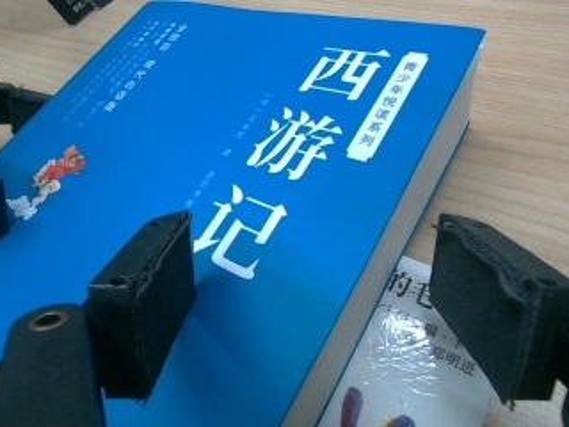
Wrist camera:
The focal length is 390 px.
1. Report the depth difference of the spot at pixel (121, 59) with respect to the spot at pixel (308, 372). A rough figure will do. Tell me briefly.
10 centimeters behind.
2. Report the depth difference of the spot at pixel (504, 159) with respect to the white book at (400, 354). A rough figure will do. Tell me briefly.
3 centimeters behind.
3. Report the depth difference of the spot at pixel (144, 27) with respect to the spot at pixel (559, 242). A rough figure will do. Tell me briefly.
6 centimeters behind.
4. Report the depth difference of the spot at pixel (550, 121) with respect to the spot at pixel (141, 379). A rough figure will do. Tell me briefly.
9 centimeters behind.
5. How far is the spot at pixel (141, 379) located from the spot at pixel (504, 159)? A rough figure will do. Tell me briefly.
It's about 14 centimeters.
6. Q: distance between the white book at (400, 354) and the spot at pixel (308, 372)? A rough figure will do. Tell me briefly.
Just about 5 centimeters.
